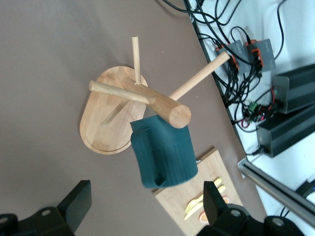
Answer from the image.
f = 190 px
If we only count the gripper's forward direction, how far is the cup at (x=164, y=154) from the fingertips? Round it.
approx. 8 cm

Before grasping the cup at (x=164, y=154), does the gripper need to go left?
no

